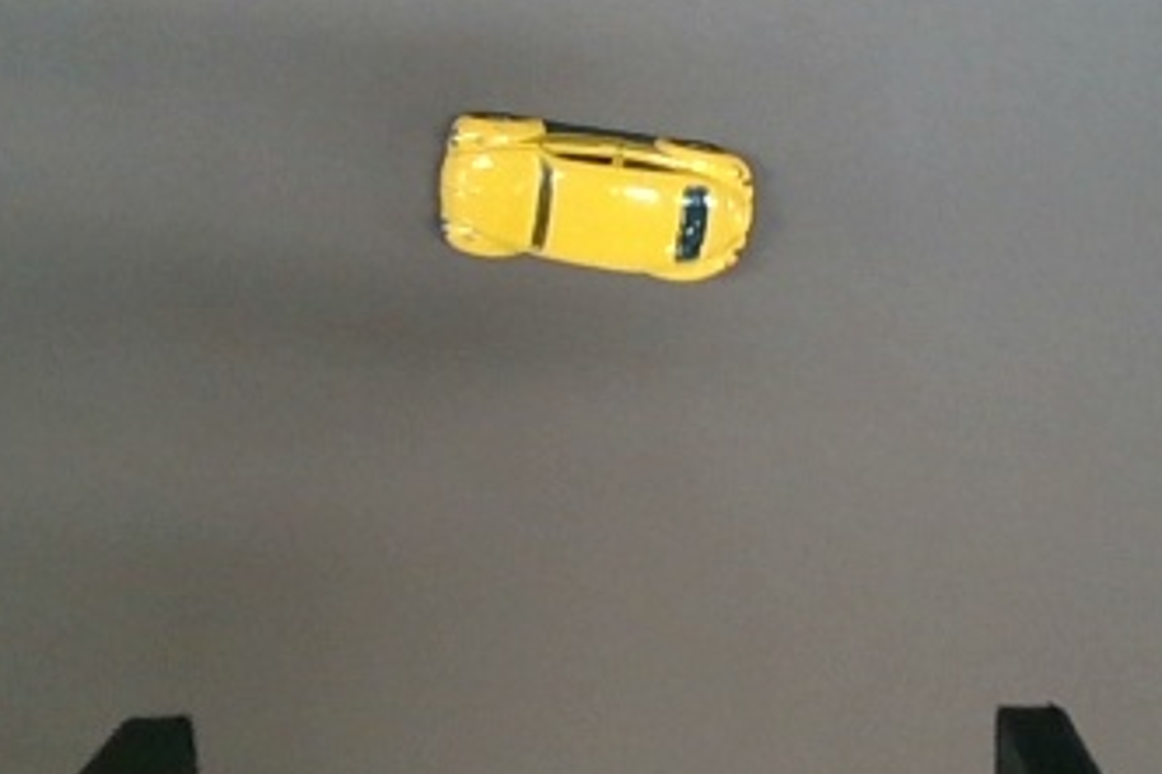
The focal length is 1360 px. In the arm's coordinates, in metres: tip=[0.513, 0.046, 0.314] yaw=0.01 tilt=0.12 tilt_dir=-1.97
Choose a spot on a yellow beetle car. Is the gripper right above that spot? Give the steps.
Yellow beetle car: pixel (649, 204)
Spot straight below the gripper: (690, 224)
Gap right in the image ≈ -0.013 m
Gap up in the image ≈ 0.007 m
Image right, in the arm's axes = (cos(yaw), sin(yaw)) = (cos(0.01), sin(0.01)) = (1.000, 0.010)
Image up, in the arm's axes = (-sin(yaw), cos(yaw)) = (-0.010, 1.000)
Move = gap right * image right + gap up * image up = -0.013 * (1.000, 0.010) + 0.007 * (-0.010, 1.000) = (-0.013, 0.007) m
Target = tip + move = (0.513, 0.046) + (-0.013, 0.007) = (0.500, 0.053) m
Length of the move = sqrt((-0.013)^2 + 0.007^2) = 0.015 m
Lined up (within 0.02 m)? 0.015 < 0.02, so yes
